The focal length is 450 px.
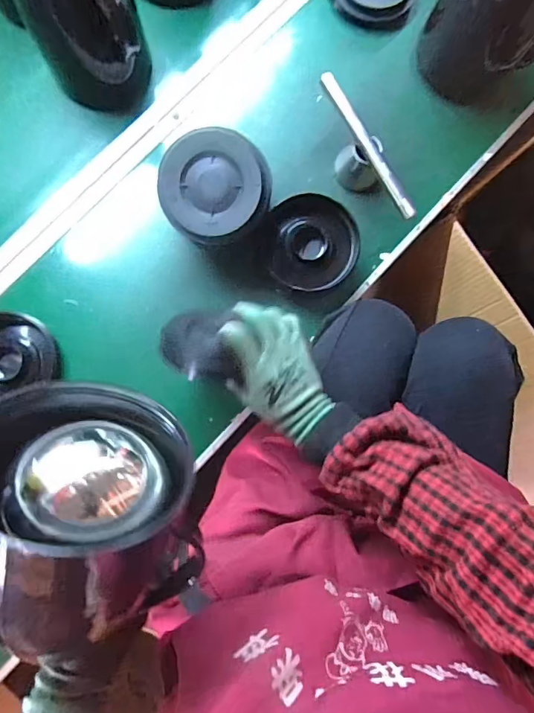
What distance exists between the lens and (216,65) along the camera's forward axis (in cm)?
61.4

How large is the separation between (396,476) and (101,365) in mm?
397

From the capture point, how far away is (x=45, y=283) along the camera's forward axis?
564mm

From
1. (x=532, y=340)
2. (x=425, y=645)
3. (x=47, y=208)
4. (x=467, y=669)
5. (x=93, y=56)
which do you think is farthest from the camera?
(x=532, y=340)

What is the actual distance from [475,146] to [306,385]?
0.449 m

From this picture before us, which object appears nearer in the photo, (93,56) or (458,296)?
(93,56)

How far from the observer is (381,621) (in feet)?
1.187

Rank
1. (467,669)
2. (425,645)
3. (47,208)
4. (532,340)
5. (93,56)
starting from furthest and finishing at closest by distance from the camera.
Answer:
(532,340) → (47,208) → (93,56) → (425,645) → (467,669)

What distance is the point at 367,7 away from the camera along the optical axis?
61.8 centimetres

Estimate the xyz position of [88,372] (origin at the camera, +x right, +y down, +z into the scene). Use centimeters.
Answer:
(-23.2, 2.1, 58.1)

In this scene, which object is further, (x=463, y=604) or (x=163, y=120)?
(x=163, y=120)

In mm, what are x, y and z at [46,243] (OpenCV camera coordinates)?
(-279, -143, 566)

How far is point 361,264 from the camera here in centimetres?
59.9

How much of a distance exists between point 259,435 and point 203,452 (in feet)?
0.254

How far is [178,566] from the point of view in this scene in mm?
358

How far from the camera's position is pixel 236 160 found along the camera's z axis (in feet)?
1.591

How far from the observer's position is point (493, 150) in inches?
24.51

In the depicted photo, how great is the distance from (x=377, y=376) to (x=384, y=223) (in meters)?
0.215

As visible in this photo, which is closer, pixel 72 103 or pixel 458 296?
pixel 72 103

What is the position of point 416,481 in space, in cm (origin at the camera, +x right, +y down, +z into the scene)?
(12.6, 10.5, 37.6)

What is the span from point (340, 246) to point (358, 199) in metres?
0.084

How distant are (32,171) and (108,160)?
0.362 feet

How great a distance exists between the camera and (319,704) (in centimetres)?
25.7
